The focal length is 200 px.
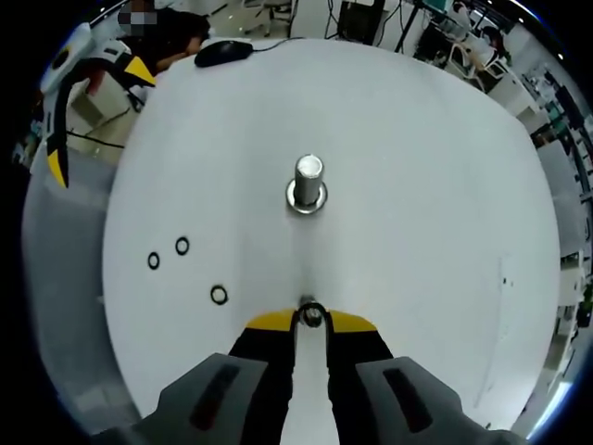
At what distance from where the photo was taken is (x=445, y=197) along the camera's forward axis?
0.19 m

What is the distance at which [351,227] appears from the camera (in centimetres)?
17.8

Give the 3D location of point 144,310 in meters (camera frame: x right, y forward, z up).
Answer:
(-0.177, 0.149, -0.092)

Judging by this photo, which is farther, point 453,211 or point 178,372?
point 453,211

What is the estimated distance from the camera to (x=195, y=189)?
0.18 m

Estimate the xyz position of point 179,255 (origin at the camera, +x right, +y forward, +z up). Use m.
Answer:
(-0.123, 0.165, -0.028)

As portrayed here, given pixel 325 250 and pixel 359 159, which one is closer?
pixel 325 250

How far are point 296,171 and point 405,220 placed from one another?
0.13 meters

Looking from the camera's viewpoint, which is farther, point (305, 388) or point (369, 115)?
point (369, 115)

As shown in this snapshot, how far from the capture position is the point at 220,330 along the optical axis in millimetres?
152

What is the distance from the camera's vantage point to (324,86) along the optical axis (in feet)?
0.72

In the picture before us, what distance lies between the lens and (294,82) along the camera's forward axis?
21.9cm

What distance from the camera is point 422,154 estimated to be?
20.3 centimetres

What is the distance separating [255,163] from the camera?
18.8 centimetres

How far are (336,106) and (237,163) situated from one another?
141 millimetres

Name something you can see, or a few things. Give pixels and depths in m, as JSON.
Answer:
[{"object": "large bolt", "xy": [308, 182], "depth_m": 0.121}]

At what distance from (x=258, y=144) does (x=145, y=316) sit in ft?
0.76

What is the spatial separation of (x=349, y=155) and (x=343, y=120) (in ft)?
0.17
